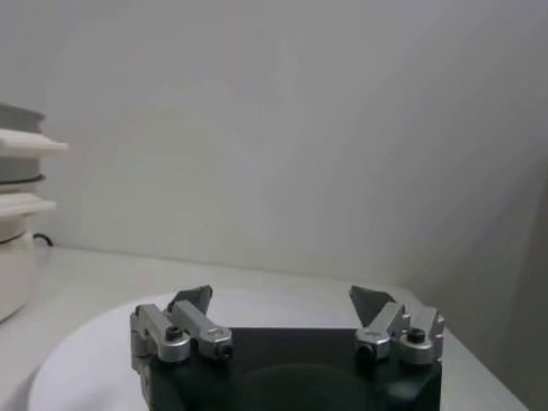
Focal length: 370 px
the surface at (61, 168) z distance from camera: 64.5 cm
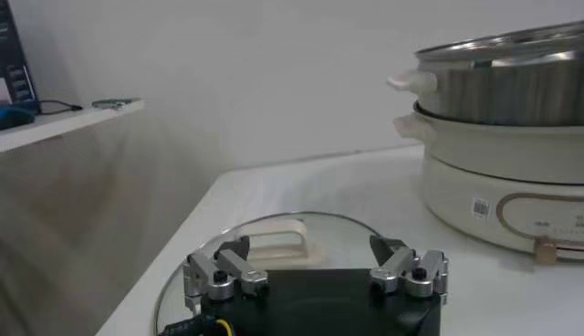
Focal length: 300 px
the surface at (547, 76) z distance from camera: 25.1 cm
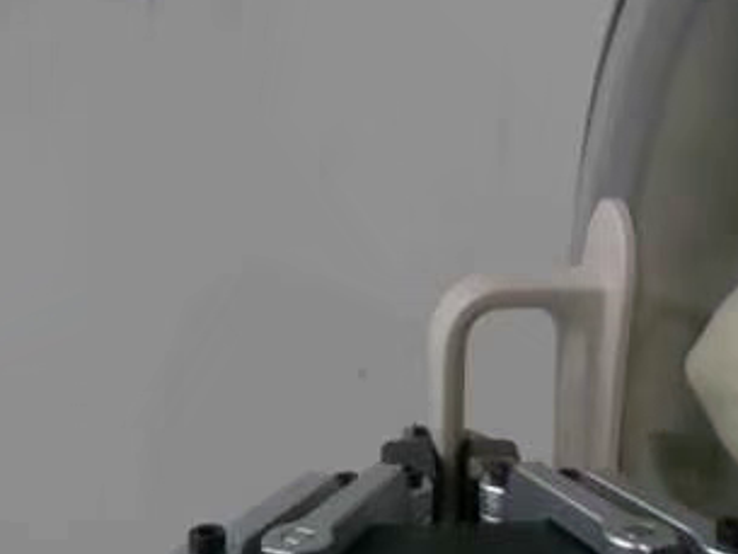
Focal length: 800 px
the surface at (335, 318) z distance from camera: 50.2 cm
